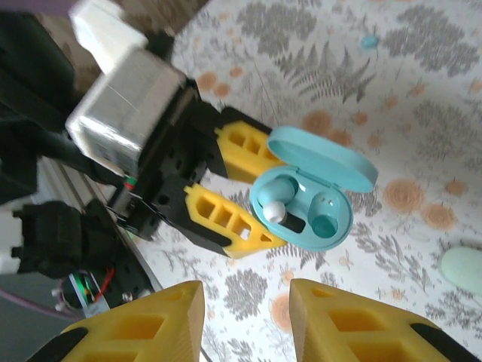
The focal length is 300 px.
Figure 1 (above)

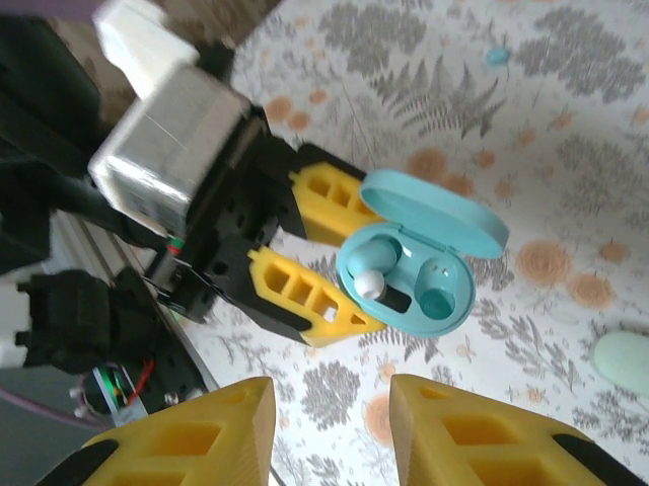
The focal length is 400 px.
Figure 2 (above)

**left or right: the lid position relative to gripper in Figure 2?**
Right

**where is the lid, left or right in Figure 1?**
Right

